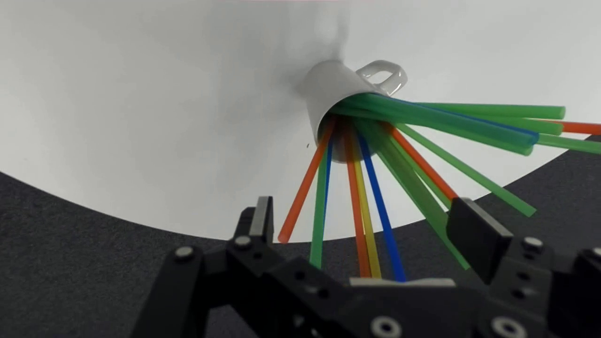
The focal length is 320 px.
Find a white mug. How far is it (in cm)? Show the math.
Position in the image: (332, 82)
Edge pixels: (307, 110), (383, 60)
Apparent size = √((383 - 307)² + (110 - 60)²) = 91 px
Actual size ≈ 9.9 cm
Depth = focal length · actual size / apparent size = 320 · 9.9 / 91 = 34.8 cm
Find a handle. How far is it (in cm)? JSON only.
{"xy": [393, 83], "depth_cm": 32.2}
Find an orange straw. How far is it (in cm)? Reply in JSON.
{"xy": [397, 135], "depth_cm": 32.4}
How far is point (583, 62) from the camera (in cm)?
47.2
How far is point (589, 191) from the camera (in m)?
2.156
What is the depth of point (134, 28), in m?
0.319
